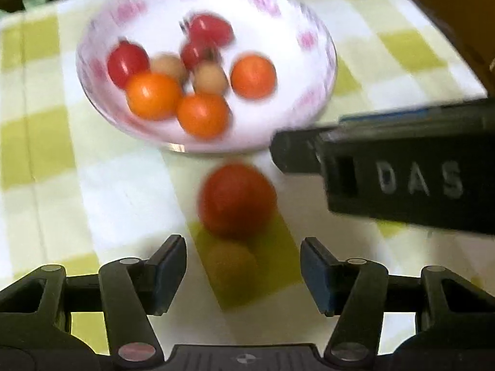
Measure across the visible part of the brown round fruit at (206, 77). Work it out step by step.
Physical span ≈ 2.3 cm
Opposite edges: (192, 76), (227, 79)
Span in the image = sqrt((227 - 192)^2 + (79 - 76)^2) = 35 px
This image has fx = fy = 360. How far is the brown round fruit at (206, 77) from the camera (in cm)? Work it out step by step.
Depth = focal length * physical span / span in the image = 360 * 2.3 / 35 = 23.7 cm
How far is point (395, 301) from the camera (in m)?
0.090
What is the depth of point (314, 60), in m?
0.261
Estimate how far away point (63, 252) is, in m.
0.189
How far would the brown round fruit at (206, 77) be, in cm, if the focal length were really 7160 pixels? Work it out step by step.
Depth = focal length * physical span / span in the image = 7160 * 2.3 / 35 = 470.5 cm
